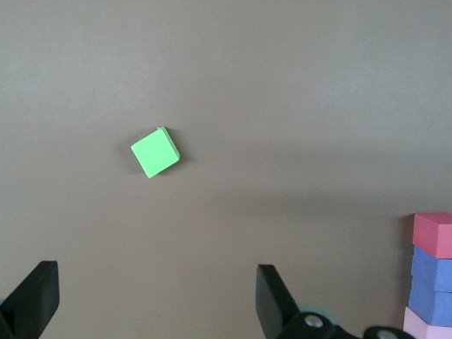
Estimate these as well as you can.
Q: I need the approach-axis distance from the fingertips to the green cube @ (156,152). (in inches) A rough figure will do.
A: Approx. 15 in.
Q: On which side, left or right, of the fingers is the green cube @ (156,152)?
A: Left.
